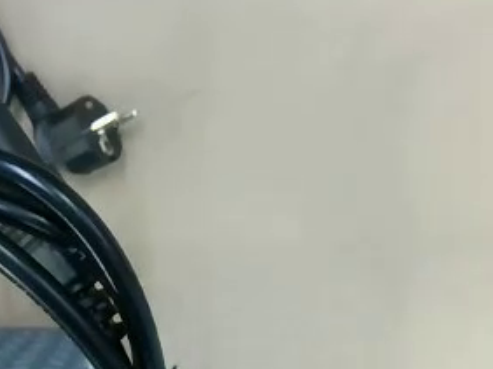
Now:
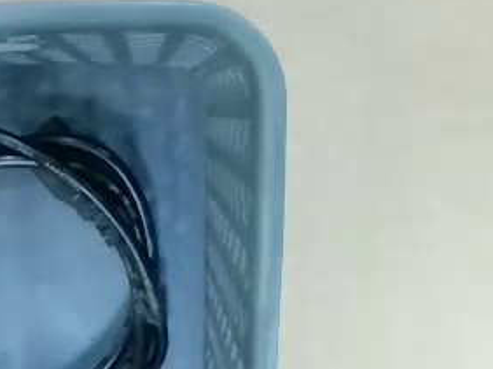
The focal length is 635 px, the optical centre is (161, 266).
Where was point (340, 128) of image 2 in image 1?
out of view
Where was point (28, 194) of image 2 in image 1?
out of view
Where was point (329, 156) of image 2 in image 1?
out of view
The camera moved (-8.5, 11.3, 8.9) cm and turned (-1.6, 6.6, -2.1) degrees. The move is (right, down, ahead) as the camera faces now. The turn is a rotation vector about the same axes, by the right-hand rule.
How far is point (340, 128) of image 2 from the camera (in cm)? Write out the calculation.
Same point in image 1: out of view, so can't triangulate
Depth ≈ 27.9 cm
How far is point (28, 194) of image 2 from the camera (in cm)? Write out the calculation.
Same point in image 1: out of view, so can't triangulate
Depth ≈ 28.7 cm
